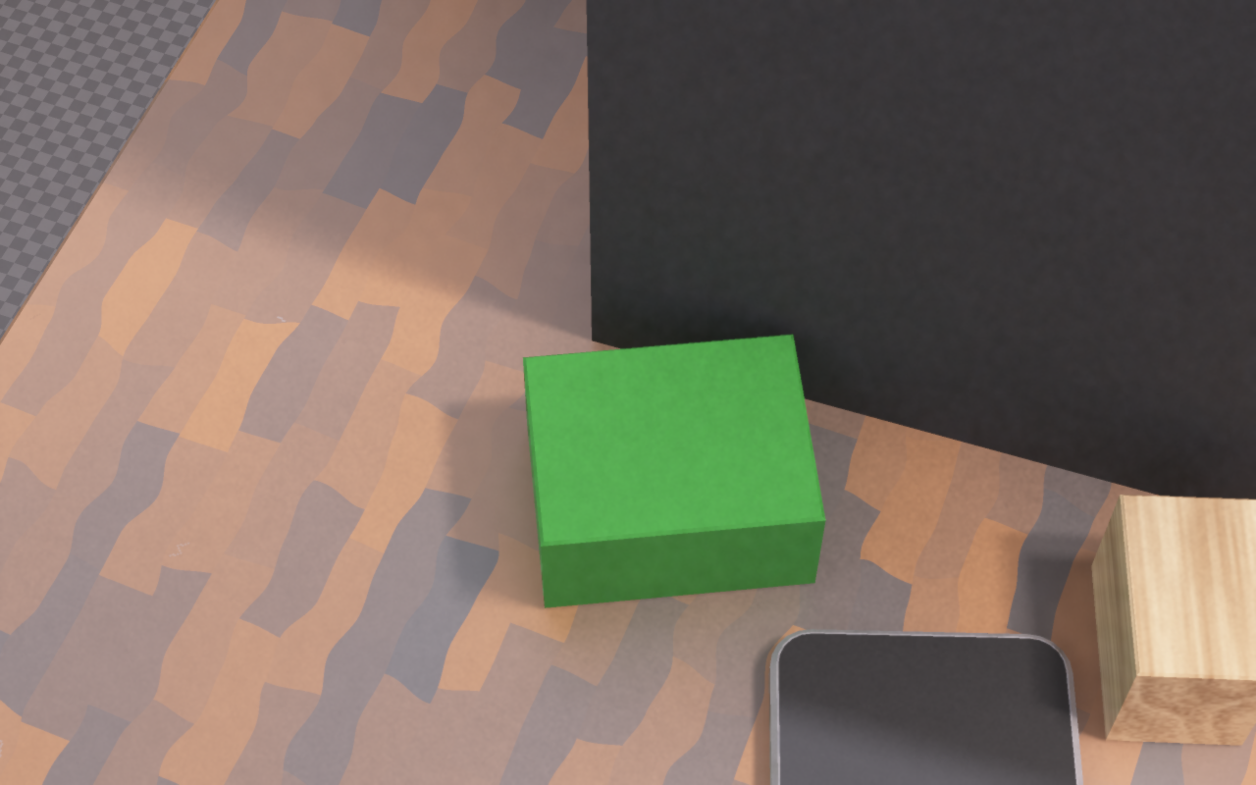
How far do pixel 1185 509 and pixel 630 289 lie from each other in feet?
0.504

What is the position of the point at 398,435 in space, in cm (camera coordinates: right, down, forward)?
(-6.2, 1.2, 58.9)

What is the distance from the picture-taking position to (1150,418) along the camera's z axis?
0.553 meters

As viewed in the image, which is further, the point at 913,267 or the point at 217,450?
the point at 217,450

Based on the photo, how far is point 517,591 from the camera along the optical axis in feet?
1.850

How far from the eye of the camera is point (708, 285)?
565 millimetres

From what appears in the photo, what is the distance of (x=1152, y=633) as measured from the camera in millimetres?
515

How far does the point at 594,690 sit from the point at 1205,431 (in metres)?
0.167

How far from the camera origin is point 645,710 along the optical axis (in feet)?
1.792

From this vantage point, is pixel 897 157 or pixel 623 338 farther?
pixel 623 338

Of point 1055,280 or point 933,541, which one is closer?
point 1055,280

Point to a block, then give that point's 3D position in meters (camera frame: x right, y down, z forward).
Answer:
(1177, 619), at (0.130, 0.054, 0.517)

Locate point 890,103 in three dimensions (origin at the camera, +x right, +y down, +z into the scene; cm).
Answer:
(5.8, -6.4, 48.5)

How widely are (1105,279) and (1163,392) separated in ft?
0.148

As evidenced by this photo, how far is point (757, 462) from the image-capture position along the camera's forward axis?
544 mm

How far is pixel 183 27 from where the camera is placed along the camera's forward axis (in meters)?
1.493

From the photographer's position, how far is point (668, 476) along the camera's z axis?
1.778 feet

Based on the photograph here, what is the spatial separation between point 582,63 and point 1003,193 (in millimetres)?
196
